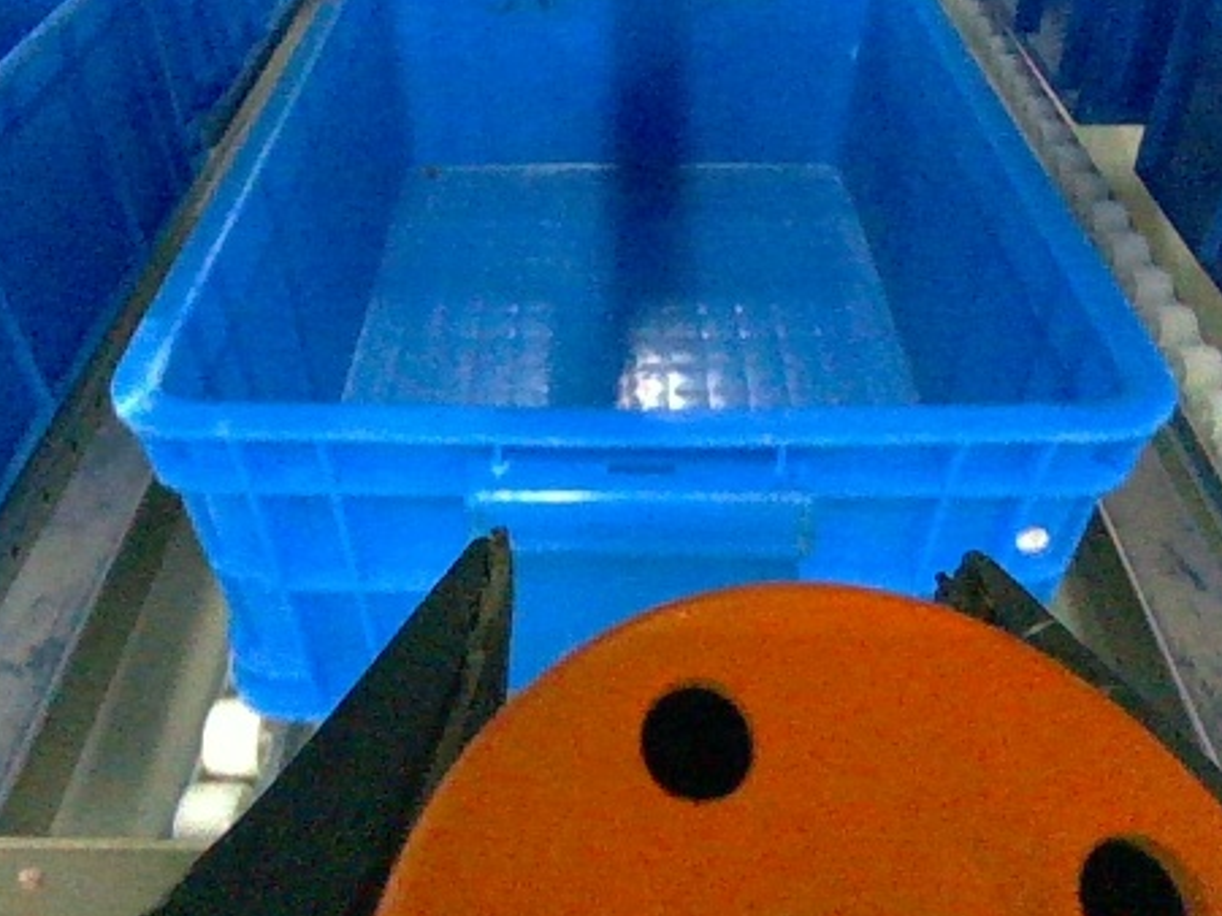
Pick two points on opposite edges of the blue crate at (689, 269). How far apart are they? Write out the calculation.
True size ≈ 33.5 cm
Endpoints: (124, 366), (1064, 206)
Apparent size = √((1064 - 124)² + (366 - 206)²) = 954 px
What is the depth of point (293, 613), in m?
0.36
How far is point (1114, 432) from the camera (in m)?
0.31
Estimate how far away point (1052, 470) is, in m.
0.33
